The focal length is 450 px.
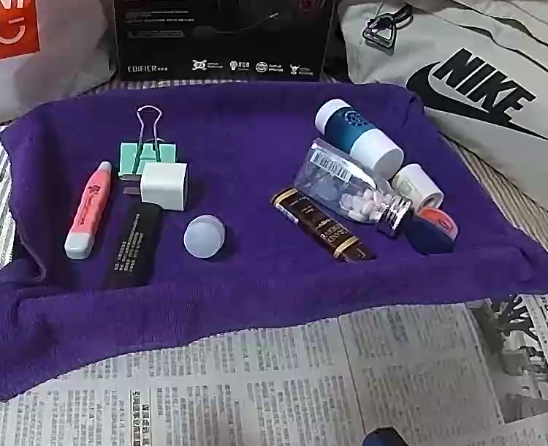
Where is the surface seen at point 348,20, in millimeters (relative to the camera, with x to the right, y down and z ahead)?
(87, -216, 441)

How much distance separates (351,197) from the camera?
311 millimetres

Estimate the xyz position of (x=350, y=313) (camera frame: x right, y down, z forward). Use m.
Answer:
(0.048, 0.054, 0.271)

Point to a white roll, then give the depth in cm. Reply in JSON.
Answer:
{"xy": [418, 184], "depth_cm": 32.7}

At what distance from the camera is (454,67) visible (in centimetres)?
39.0

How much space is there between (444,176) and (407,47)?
0.471ft

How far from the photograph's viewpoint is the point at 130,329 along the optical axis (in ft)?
0.722

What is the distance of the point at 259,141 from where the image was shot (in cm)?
37.4

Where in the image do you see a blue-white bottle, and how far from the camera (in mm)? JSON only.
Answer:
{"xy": [357, 135], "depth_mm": 350}

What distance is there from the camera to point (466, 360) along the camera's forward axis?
0.859 feet

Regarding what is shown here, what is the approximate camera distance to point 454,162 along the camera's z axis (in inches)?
13.90

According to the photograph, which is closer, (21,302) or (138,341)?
(21,302)

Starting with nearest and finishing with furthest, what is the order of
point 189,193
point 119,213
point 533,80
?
point 119,213 → point 189,193 → point 533,80

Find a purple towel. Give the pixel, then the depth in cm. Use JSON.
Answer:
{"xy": [246, 301], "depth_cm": 23.5}

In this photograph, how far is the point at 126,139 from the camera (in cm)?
34.9

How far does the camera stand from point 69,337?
21.0 cm

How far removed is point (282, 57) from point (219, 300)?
12.18 inches

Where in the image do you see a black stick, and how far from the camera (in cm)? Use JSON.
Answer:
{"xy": [134, 245], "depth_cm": 26.3}

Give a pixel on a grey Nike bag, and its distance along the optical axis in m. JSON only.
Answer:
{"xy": [502, 82], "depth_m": 0.368}

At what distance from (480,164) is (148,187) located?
0.330 metres

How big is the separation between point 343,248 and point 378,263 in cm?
3.9

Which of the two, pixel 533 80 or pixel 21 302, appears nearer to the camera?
pixel 21 302

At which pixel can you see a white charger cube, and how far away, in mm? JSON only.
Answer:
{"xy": [164, 186], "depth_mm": 286}
